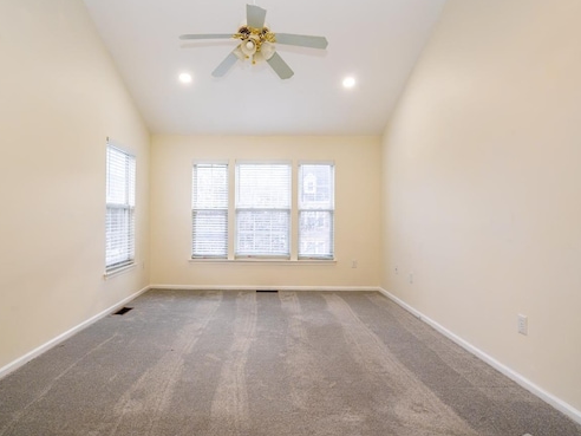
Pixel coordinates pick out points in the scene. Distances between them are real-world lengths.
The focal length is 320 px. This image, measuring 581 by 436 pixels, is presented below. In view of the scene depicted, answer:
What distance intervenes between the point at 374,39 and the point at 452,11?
763mm

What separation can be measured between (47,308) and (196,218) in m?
2.61

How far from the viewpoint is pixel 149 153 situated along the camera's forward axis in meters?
4.74

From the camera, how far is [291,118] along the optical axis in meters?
4.64

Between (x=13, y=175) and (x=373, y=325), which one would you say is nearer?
(x=13, y=175)

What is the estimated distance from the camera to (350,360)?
2512 millimetres

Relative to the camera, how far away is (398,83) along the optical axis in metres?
4.14

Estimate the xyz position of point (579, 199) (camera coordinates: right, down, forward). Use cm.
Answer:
(156, -10, 186)

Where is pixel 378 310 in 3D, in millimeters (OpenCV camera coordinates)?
(1061, 1134, 3990)

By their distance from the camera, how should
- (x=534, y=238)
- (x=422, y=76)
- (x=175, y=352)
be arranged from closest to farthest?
(x=534, y=238)
(x=175, y=352)
(x=422, y=76)

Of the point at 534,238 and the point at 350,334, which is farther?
the point at 350,334

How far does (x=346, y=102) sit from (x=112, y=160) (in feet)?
10.3

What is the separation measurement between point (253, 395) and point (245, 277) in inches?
119

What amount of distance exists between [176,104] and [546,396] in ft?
15.3

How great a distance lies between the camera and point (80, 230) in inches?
116

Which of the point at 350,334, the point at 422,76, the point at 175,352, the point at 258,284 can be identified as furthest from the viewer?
the point at 258,284

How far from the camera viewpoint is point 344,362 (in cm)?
249

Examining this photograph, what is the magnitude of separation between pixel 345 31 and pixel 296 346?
10.7 feet

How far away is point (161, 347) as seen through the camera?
262 centimetres

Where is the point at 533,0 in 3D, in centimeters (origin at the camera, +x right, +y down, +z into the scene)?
(155, -141, 218)

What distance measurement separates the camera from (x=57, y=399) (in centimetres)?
179

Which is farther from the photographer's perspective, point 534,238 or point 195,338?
point 195,338

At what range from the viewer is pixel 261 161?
195 inches
